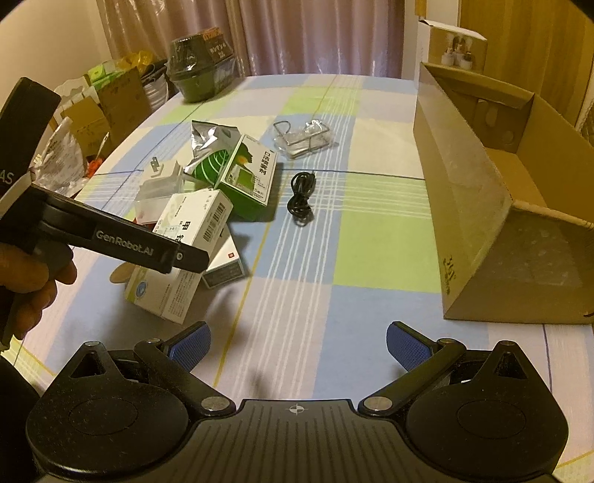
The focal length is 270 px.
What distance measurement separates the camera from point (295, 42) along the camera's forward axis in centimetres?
120.9

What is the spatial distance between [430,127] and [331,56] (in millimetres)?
1361

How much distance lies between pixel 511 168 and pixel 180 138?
0.599 meters

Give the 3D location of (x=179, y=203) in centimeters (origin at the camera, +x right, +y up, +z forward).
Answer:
(-11.6, 5.4, 25.7)

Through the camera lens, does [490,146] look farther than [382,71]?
No

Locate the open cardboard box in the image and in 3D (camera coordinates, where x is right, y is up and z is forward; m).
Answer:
[483,223], at (0.120, 0.022, 0.148)

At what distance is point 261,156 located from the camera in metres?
0.330

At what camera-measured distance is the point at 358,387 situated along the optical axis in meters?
0.188

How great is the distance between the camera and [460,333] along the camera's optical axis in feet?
0.664

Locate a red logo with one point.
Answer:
(231, 255)

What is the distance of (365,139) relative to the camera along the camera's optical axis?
1.307ft

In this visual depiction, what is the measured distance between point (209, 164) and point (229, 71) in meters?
0.476

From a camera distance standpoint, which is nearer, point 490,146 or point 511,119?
point 511,119

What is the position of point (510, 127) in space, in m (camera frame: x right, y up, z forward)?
(0.364, 0.219, 0.327)

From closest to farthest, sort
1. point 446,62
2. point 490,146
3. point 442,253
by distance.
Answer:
point 442,253 < point 490,146 < point 446,62

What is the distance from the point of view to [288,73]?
4.440 feet

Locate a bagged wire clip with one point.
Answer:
(303, 139)

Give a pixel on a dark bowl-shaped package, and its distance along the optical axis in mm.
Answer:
(197, 74), 508 mm

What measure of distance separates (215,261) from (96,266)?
0.189m

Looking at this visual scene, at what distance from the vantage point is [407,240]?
0.890ft

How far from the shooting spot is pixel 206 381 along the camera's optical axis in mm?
199
